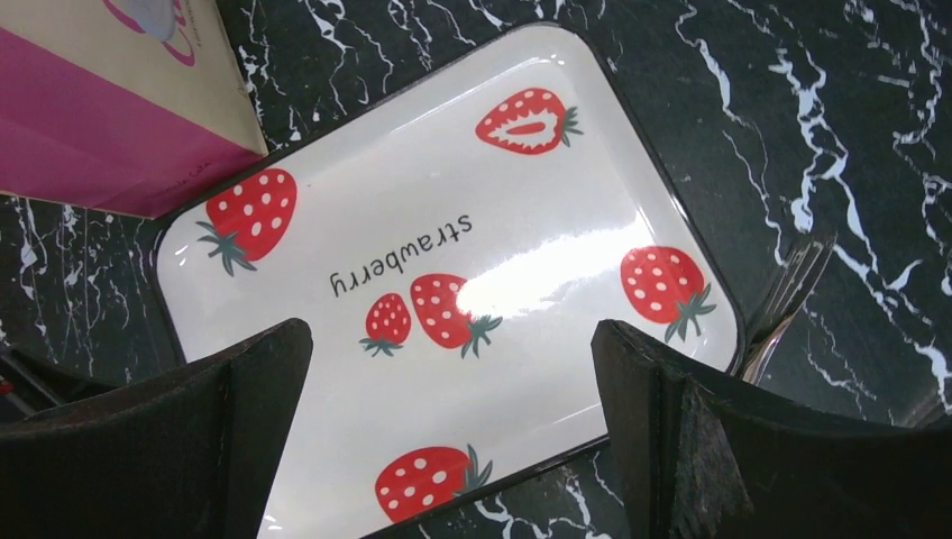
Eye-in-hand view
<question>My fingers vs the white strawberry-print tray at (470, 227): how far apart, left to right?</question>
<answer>Right: 0.7 cm.</answer>
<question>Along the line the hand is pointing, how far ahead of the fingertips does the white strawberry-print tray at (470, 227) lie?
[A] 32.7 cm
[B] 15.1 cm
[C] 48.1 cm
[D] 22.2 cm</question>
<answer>B</answer>
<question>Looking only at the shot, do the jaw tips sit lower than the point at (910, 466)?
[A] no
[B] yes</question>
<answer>A</answer>
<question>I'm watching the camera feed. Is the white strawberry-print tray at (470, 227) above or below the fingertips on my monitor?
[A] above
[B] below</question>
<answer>A</answer>
